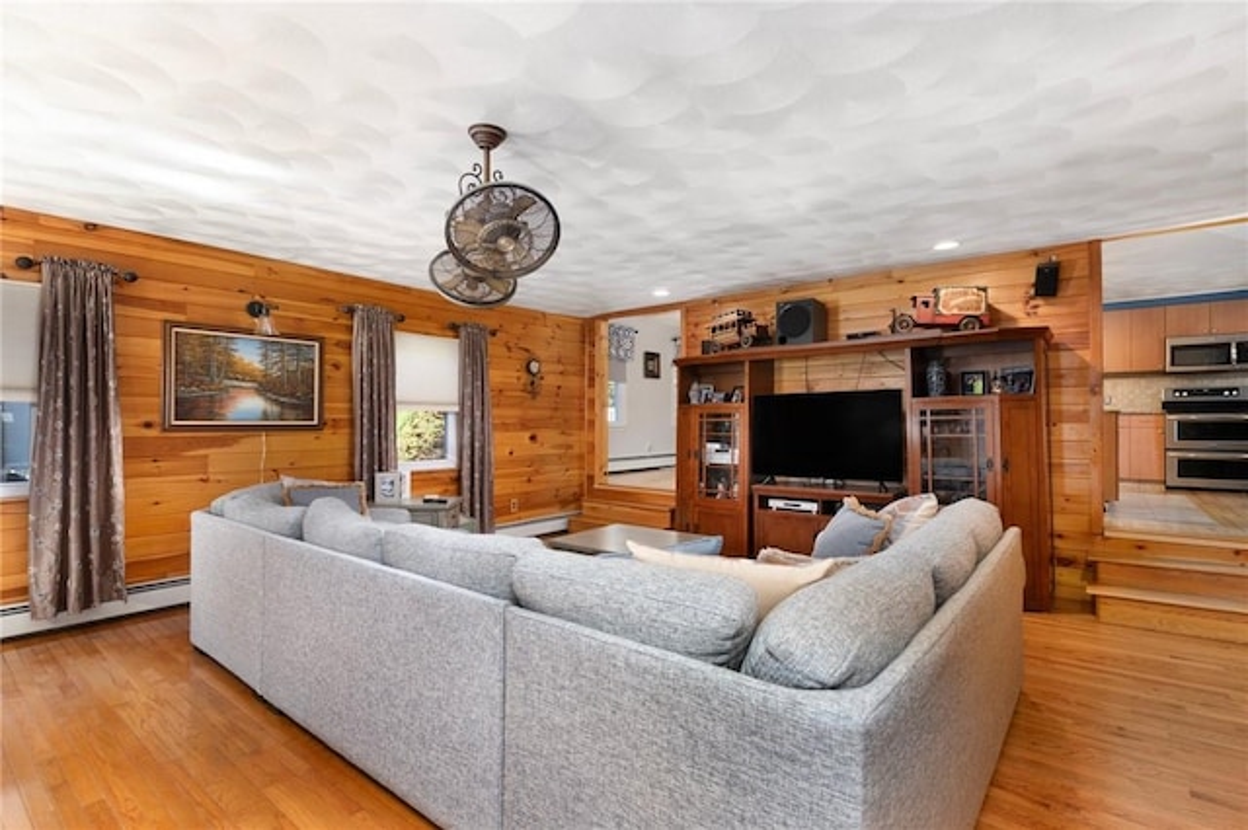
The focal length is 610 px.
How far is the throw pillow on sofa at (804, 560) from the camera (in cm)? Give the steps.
Edges: (757, 554), (855, 563)
Actual size: about 36.6 cm
Size in pixels = sqrt((855 - 757)^2 + (563 - 554)^2) = 98 px
Depth = focal length * actual size / size in pixels = 610 * 36.6 / 98 = 227.8 cm
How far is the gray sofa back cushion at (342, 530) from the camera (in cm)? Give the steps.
Edges: (303, 515), (382, 538)
Actual size: about 31.5 cm
Size in pixels = sqrt((382 - 303)^2 + (538 - 515)^2) = 82 px
Depth = focal length * actual size / size in pixels = 610 * 31.5 / 82 = 234.3 cm
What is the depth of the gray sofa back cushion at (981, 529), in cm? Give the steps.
Edges: (942, 505), (991, 550)
Actual size: about 26.4 cm
Size in pixels = sqrt((991 - 942)^2 + (550 - 505)^2) = 67 px
Depth = focal length * actual size / size in pixels = 610 * 26.4 / 67 = 240.4 cm
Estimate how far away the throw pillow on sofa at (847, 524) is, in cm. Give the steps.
Edges: (816, 535), (889, 535)
Actual size: about 32.4 cm
Size in pixels = 889 - 816 = 73 px
Depth = focal length * actual size / size in pixels = 610 * 32.4 / 73 = 270.7 cm
